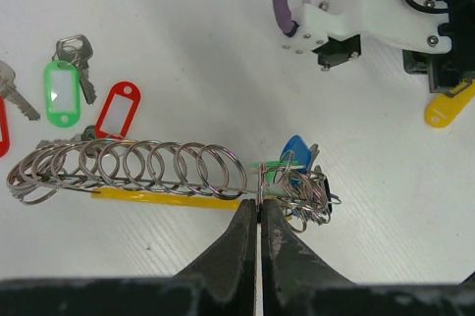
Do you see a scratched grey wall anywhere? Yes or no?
no
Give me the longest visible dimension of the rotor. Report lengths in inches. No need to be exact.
can't see any rotor
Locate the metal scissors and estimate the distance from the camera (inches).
not in the image
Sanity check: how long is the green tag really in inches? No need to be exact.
2
